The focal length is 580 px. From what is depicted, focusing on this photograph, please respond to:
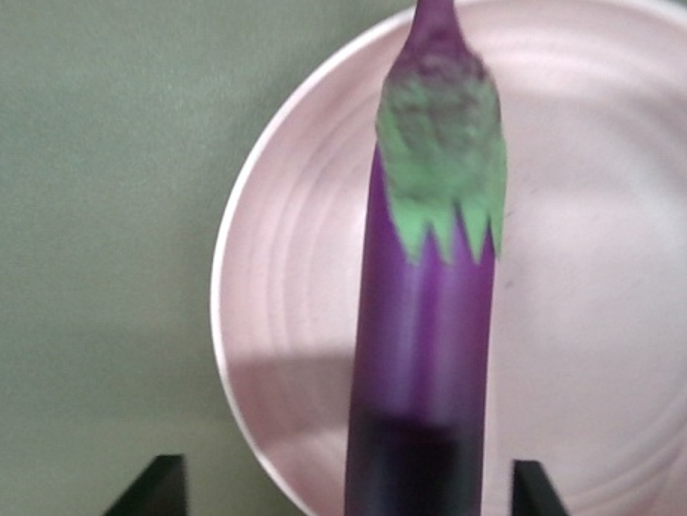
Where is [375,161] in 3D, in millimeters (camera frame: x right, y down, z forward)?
(8, -25, 149)

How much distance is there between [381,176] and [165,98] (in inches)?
3.81

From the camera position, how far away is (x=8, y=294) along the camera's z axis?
0.23 metres

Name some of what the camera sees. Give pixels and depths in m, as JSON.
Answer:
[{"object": "plate", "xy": [650, 287], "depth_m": 0.190}, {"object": "eggplant", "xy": [425, 332], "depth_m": 0.144}]

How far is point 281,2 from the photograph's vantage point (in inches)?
7.66

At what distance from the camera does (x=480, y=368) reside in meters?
0.15

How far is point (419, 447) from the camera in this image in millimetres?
146

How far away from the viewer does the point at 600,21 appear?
0.539 ft

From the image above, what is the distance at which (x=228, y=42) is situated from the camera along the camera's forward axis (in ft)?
0.65

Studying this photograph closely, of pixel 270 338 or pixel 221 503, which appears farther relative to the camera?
pixel 221 503

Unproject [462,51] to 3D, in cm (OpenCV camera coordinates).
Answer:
(2.9, -5.1, 14.2)

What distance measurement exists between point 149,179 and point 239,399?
8.4cm

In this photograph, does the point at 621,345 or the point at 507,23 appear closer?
the point at 507,23

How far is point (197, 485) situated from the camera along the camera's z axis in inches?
9.26

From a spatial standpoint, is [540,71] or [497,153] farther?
[540,71]

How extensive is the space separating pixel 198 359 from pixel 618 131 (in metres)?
0.17

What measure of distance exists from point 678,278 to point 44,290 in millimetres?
227

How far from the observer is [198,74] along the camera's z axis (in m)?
0.20
